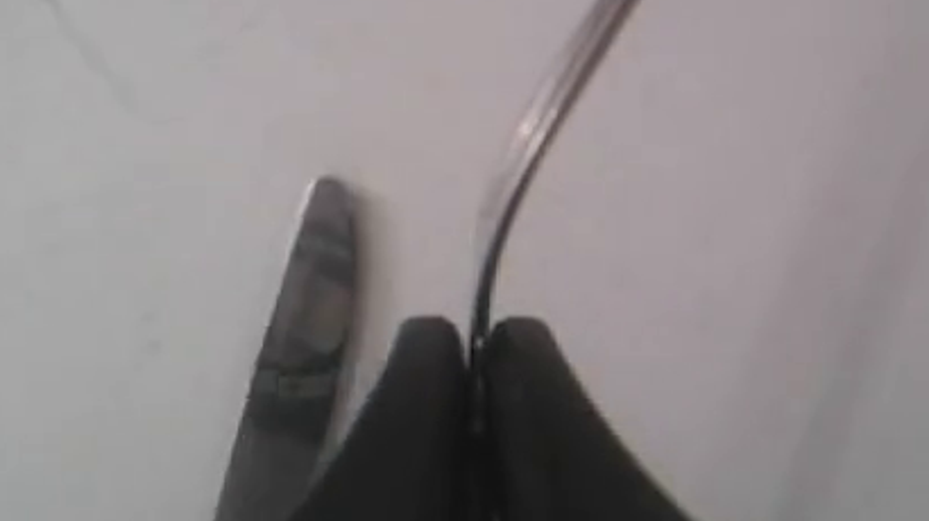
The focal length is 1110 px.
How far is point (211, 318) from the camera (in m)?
0.232
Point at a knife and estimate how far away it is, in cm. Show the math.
Position in the image: (286, 420)
Edge pixels: (250, 391), (331, 413)
Size in the image = sqrt((331 - 250)^2 + (413 - 391)^2) = 84 px
True size: about 1.7 cm
Depth = focal length * true size / size in the image = 1110 * 1.7 / 84 = 22.5 cm
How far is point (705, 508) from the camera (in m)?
0.219
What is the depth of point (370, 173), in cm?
23.5
